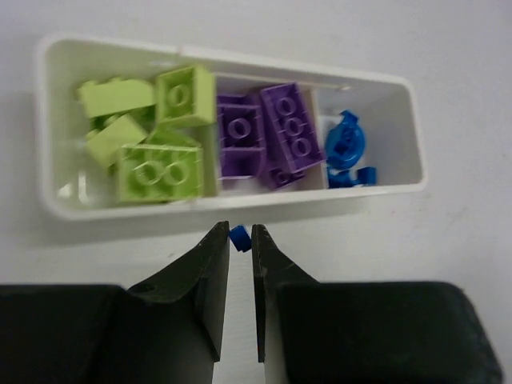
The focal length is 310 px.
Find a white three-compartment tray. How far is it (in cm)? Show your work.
Pixel: (77, 188)
Endpoints: (227, 52), (233, 207)
Size in the image = √((233 − 227)² + (207 − 52)²) = 155 px
Physical size ≈ 9.8 cm
Distance from the camera = focal length × physical size / size in the image = 310 × 9.8 / 155 = 19.6 cm
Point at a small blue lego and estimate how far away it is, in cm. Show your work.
Pixel: (238, 235)
Endpoints: (234, 227), (247, 250)
Size in the image = √((247 − 234)² + (250 − 227)²) = 26 px
Physical size ≈ 1.2 cm
Distance from the camera = focal length × physical size / size in the image = 310 × 1.2 / 26 = 14.3 cm
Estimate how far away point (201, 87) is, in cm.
18.8
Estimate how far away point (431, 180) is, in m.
0.356
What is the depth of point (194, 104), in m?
0.187
